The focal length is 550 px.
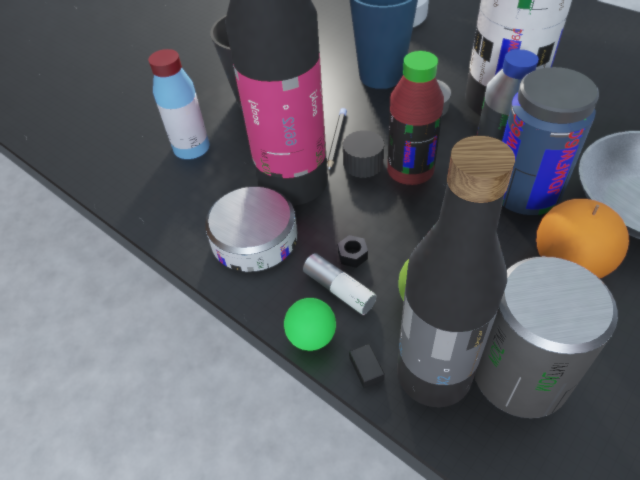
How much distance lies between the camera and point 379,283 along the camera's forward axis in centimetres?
50.0

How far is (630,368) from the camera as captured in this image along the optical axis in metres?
0.434

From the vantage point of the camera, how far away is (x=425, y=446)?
405 mm

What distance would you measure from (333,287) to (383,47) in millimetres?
313

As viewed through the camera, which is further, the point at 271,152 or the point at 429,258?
the point at 271,152

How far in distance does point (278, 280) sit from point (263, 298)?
0.023 meters

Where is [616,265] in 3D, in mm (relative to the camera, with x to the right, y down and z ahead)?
(246, 21, 455)

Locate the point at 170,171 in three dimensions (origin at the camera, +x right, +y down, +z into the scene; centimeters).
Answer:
(-16.7, -7.7, 61.3)

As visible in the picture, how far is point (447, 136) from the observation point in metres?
0.623

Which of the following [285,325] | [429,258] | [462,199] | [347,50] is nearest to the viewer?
[462,199]

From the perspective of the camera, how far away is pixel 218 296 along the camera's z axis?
50.2 cm

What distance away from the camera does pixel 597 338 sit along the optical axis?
1.091 feet

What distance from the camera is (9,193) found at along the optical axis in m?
1.731

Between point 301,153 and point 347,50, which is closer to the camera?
point 301,153

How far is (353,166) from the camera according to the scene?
0.581 metres

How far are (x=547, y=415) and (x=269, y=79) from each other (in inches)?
13.42

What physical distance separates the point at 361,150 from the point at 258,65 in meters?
0.167

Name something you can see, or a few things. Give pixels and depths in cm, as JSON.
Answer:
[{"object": "block", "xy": [366, 366], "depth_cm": 43.5}, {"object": "cap", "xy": [363, 153], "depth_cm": 57.1}]
